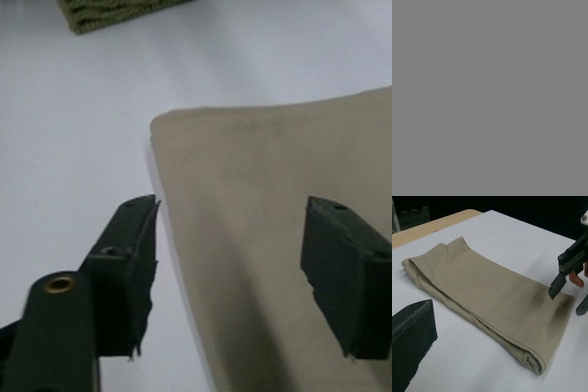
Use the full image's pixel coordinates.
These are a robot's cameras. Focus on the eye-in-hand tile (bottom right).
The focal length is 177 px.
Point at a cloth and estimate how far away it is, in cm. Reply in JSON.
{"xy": [488, 294], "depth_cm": 33.0}
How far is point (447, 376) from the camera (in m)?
0.220
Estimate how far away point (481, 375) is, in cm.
22.6
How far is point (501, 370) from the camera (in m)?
0.235
